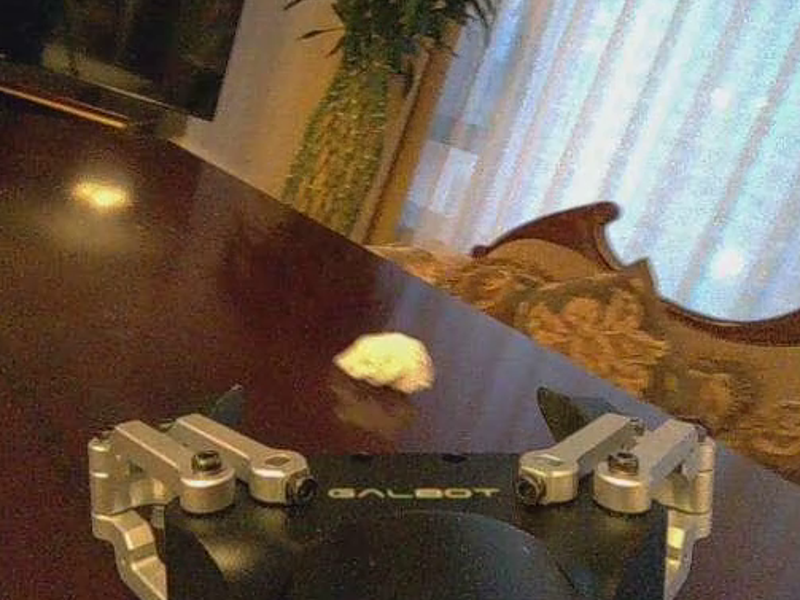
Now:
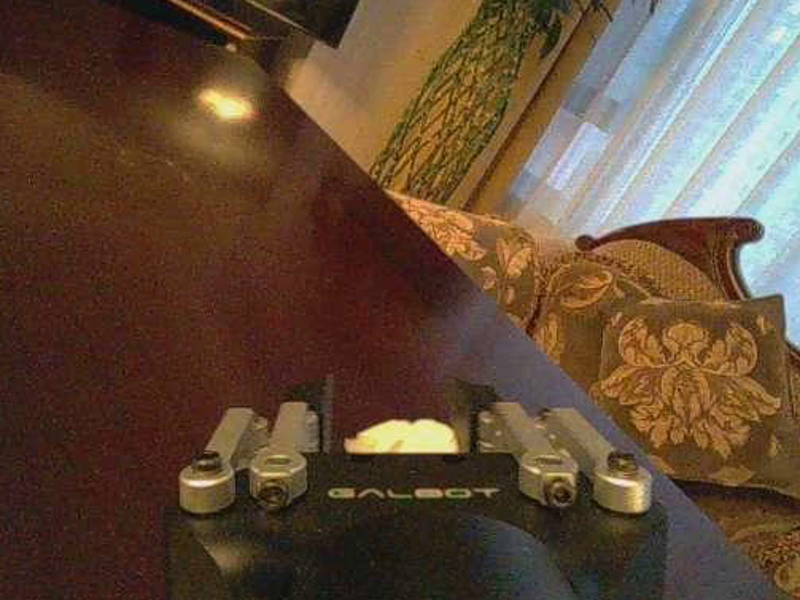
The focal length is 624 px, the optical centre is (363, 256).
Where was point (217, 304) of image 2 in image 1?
[259, 312]
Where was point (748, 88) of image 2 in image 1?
[580, 94]
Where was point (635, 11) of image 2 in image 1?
[472, 46]
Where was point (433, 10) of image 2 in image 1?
[294, 71]
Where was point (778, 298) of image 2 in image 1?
[645, 261]
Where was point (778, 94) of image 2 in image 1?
[604, 96]
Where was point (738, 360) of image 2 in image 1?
[627, 318]
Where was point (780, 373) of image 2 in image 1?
[661, 321]
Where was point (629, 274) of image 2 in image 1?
[523, 269]
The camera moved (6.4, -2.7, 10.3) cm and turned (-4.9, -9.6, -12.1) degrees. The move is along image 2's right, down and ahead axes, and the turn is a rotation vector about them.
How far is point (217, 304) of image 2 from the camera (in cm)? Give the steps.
In image 1: (259, 312)
Lens distortion: small
Corrected for the turn = (259, 312) rotated by (4.9, 9.6, 12.1) degrees = (360, 247)
Disparity in x = 360 − 217 = 143 px
Pixels from centre = 360 − 363 = -3 px
Depth = (focal length × move right − pixels from centre × move ahead) / disparity = (624 × 6.4 − (-3) × 10.3) / 143 = (3993.6 − (-30.9)) / 143 = 4024.5 / 143 = 28.1 cm
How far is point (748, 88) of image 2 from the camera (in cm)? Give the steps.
In image 1: (580, 94)
Lens distortion: small
Corrected for the turn = (580, 94) rotated by (4.9, 9.6, 12.1) degrees = (752, 87)
Disparity in x = 752 − 748 = 4 px, too small to triangulate
Estimated depth ≈ 201.3 cm
